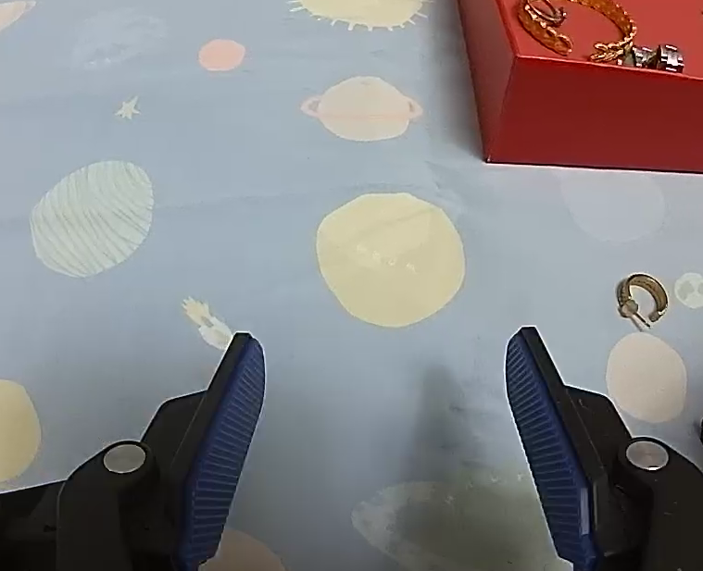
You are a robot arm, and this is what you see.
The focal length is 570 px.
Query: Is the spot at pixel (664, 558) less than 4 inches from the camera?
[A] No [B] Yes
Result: B
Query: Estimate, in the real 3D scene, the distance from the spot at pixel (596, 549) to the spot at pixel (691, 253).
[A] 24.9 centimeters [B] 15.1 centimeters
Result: B
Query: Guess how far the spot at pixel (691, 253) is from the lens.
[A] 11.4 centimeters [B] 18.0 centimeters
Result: B
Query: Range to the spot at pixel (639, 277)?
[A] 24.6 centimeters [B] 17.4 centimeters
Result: B
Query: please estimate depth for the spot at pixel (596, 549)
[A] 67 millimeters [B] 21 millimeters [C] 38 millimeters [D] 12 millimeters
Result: A
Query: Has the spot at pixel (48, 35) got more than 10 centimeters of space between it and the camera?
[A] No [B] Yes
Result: B
